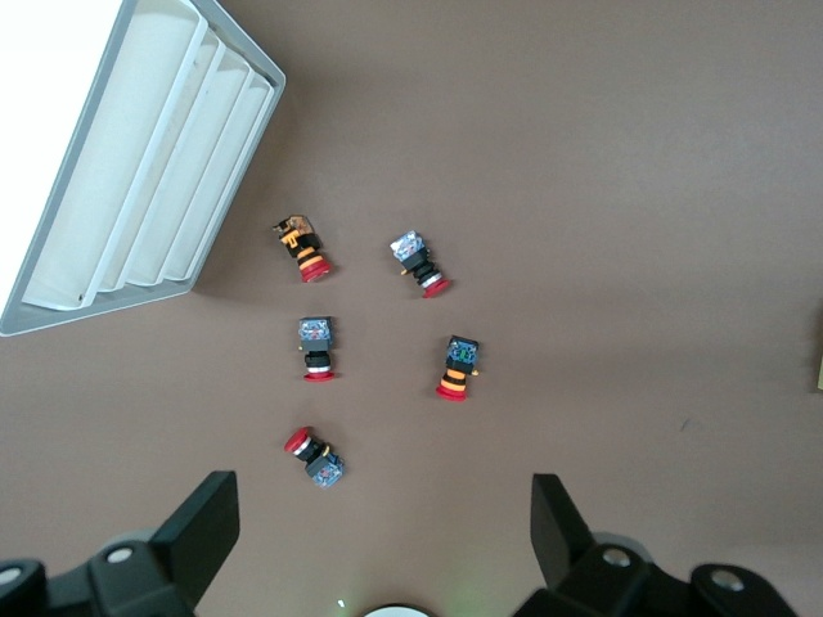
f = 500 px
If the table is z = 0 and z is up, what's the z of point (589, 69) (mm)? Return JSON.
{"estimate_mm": 0}
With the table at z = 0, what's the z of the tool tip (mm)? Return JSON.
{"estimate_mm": 465}
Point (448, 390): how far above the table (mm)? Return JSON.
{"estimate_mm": 31}
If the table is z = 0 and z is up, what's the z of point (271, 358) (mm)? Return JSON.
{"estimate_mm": 0}
